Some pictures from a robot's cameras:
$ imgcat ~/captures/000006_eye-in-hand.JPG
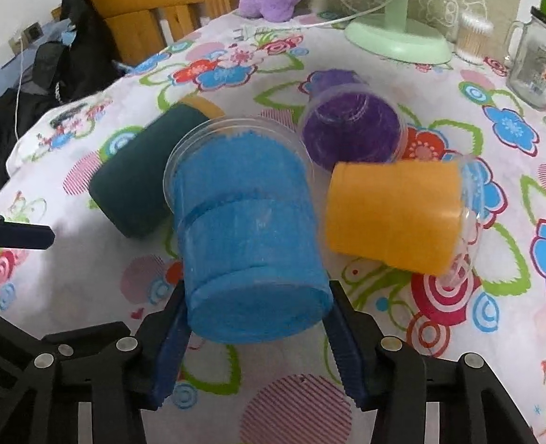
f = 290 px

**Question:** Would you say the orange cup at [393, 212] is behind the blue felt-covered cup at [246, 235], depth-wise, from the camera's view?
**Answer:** Yes.

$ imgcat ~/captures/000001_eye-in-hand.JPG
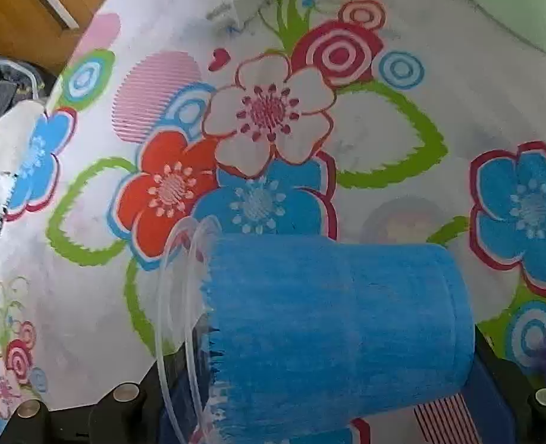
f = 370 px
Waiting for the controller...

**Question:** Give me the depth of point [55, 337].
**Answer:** 18.2 cm.

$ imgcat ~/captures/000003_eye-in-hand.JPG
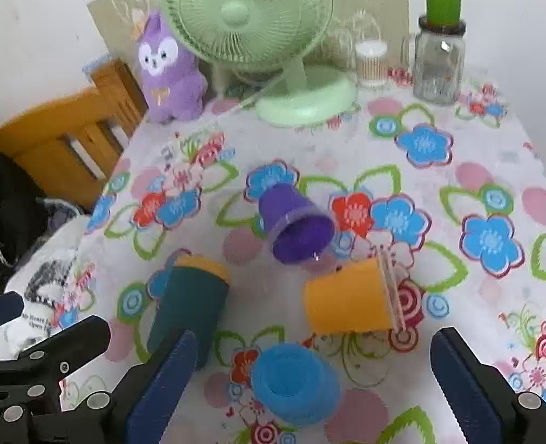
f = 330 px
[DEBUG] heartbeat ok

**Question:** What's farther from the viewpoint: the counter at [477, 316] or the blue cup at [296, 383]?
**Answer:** The counter.

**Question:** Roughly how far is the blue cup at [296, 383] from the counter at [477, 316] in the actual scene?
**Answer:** 19.7 cm.

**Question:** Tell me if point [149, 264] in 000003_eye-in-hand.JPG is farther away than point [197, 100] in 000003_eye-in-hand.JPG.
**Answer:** No.

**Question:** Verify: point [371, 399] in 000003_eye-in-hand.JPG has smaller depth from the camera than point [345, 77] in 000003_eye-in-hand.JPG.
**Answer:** Yes.

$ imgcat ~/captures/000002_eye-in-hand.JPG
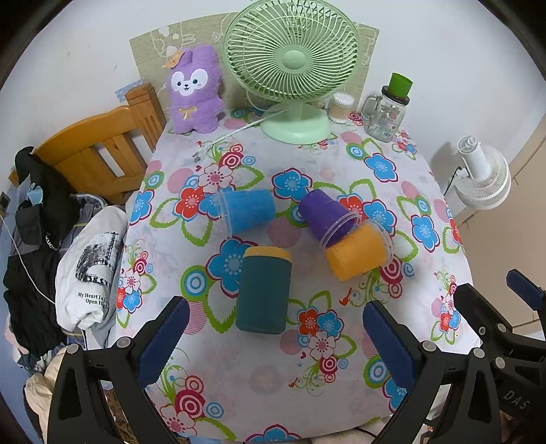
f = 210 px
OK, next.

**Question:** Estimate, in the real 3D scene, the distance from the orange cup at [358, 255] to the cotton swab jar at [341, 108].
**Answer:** 39.4 cm.

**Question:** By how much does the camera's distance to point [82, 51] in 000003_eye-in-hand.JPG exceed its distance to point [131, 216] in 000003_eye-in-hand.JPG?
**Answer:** 9.8 cm.

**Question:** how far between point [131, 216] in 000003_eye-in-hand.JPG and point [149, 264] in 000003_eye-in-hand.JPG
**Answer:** 10.8 cm.

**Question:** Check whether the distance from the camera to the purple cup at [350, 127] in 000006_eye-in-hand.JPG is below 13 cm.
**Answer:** No.

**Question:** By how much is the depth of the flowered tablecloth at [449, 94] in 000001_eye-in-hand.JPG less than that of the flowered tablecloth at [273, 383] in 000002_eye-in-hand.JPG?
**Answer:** 6.9 cm.

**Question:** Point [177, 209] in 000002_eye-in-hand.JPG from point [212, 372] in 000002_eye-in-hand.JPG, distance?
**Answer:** 28.8 cm.

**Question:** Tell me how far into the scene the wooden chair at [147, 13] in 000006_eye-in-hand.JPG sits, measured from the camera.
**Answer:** 62.4 cm.

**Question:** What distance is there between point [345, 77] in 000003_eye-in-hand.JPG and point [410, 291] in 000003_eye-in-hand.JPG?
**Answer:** 39.7 cm.

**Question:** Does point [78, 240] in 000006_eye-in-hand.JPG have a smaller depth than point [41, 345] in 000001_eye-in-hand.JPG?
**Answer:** No.

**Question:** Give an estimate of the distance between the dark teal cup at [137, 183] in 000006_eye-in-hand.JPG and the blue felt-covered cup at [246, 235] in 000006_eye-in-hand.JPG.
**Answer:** 11.9 cm.

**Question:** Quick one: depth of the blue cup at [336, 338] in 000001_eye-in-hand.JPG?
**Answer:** 8.2 cm.

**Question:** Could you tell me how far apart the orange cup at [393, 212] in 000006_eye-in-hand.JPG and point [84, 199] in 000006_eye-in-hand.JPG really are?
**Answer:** 26.0 cm.

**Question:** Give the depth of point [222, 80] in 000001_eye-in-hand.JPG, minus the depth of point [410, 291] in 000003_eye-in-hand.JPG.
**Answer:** -11.2 cm.

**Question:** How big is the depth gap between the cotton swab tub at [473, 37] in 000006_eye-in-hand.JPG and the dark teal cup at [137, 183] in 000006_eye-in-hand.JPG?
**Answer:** 12.2 cm.

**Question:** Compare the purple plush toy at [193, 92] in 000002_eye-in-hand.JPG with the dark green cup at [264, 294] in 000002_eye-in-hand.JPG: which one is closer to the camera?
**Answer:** The dark green cup.

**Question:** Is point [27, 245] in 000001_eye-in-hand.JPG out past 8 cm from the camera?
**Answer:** Yes.

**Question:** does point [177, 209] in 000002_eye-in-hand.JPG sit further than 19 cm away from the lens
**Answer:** Yes.

